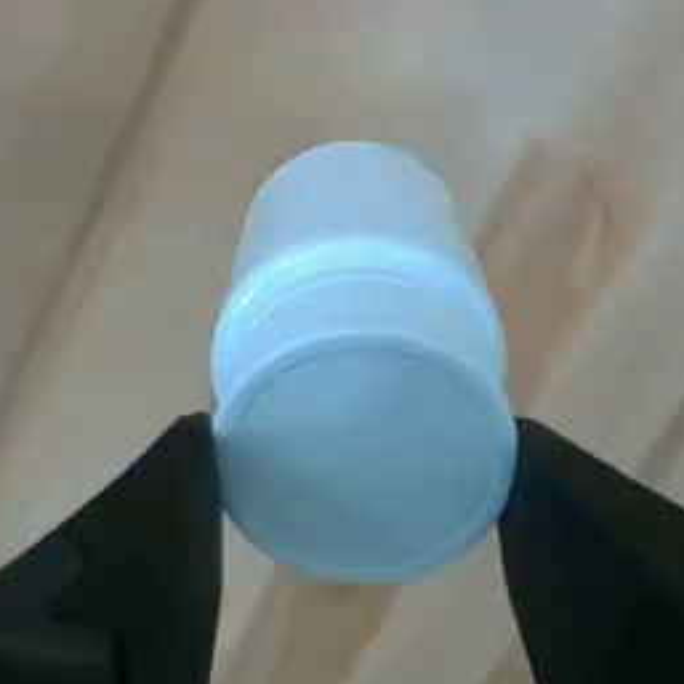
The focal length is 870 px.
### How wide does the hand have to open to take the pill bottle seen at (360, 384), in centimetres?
Looks like 3.5 cm.

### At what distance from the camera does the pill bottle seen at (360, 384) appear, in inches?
3.7 in from the camera.

